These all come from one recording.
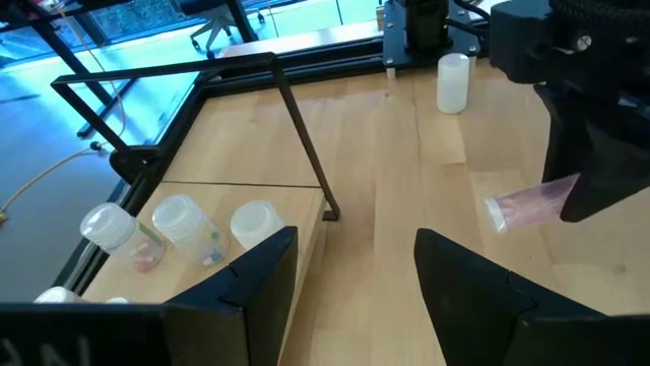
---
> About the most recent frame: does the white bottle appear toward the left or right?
left
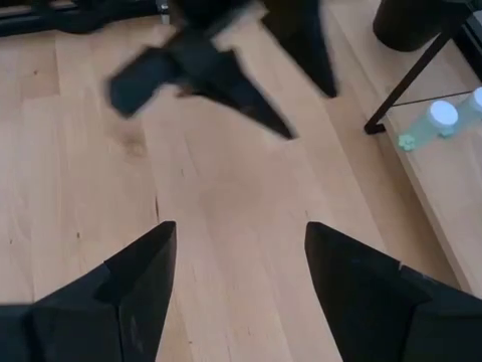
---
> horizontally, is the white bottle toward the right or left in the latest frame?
right
